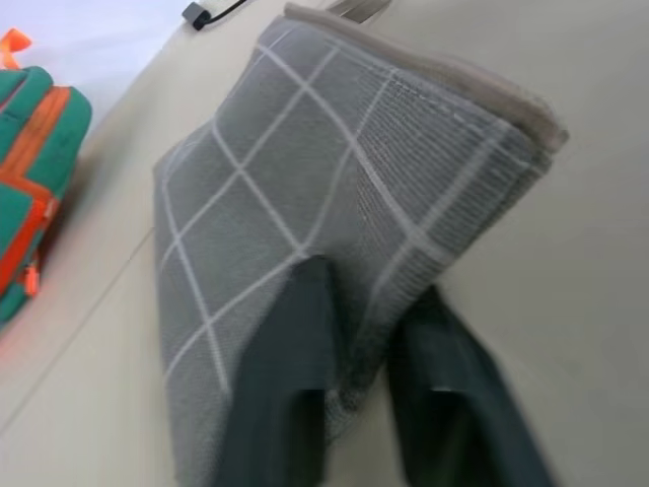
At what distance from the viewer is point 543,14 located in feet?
0.451

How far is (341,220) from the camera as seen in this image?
0.090 m

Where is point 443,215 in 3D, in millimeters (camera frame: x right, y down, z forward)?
(21, -5, 64)

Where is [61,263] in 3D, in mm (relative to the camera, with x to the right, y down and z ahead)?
(-221, 13, 343)

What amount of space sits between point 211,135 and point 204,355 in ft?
0.301

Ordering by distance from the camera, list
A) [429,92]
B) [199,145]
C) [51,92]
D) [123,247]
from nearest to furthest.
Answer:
1. [429,92]
2. [199,145]
3. [123,247]
4. [51,92]

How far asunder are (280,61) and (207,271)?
7.6 cm

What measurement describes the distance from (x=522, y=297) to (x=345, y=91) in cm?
6.6

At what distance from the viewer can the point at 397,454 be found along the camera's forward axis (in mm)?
70

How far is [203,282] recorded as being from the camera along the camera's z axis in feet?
0.428

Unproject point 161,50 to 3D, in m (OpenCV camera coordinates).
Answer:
(-0.223, -0.287, 0.568)

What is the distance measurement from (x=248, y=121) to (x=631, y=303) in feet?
0.399

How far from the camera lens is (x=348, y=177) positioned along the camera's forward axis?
9.1 cm

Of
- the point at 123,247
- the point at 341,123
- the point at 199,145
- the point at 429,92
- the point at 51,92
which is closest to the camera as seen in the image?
the point at 429,92

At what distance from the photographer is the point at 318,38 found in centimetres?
12.4

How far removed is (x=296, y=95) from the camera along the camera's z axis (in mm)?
122

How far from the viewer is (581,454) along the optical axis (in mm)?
72

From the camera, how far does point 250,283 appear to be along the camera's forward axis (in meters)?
0.115

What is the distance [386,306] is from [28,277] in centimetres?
36.3

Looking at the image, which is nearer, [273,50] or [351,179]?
[351,179]

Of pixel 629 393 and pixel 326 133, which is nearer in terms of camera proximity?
pixel 629 393

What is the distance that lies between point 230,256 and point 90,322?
0.169 metres

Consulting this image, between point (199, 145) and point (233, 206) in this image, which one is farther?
point (199, 145)
